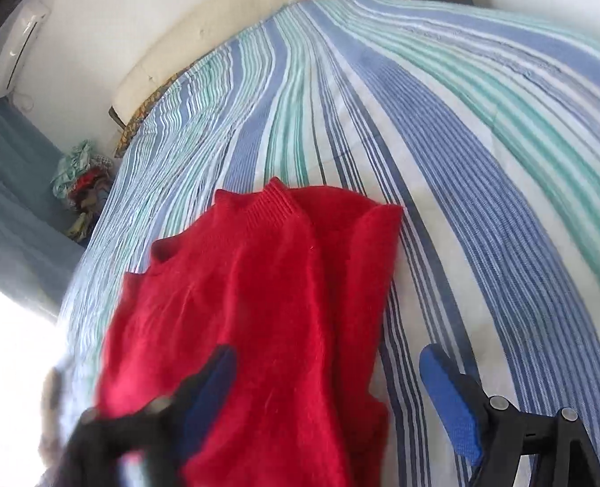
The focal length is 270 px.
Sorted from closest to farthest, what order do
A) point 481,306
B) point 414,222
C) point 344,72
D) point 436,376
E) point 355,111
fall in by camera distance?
1. point 436,376
2. point 481,306
3. point 414,222
4. point 355,111
5. point 344,72

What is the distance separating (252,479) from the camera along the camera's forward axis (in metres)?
0.107

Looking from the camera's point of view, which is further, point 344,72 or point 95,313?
point 95,313

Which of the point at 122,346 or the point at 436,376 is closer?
the point at 436,376

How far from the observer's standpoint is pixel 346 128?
250 millimetres

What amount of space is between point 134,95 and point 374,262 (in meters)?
1.894

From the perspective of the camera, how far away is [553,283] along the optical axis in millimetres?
89

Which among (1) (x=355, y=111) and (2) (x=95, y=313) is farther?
(2) (x=95, y=313)

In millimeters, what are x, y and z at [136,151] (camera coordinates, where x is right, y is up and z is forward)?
(-909, 529, 1264)

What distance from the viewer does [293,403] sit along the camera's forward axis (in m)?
0.127

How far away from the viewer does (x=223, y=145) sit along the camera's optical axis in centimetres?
44.1

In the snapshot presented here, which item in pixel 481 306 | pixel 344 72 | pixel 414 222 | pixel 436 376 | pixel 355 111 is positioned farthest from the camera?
pixel 344 72

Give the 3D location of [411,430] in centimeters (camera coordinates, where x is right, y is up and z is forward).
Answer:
(4.9, -8.4, 9.5)

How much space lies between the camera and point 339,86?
13.10 inches

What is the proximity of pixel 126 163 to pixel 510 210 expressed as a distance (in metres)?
1.650

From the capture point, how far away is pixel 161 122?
1.220m

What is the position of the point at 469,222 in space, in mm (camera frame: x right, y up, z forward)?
(96, 15, 135)

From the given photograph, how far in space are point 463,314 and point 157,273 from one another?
0.323 m

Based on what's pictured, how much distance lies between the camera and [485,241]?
0.123 metres

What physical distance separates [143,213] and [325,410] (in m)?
0.616

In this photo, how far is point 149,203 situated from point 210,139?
0.208 meters

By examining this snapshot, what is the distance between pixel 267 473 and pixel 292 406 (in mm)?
42

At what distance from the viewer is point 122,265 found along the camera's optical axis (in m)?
0.478
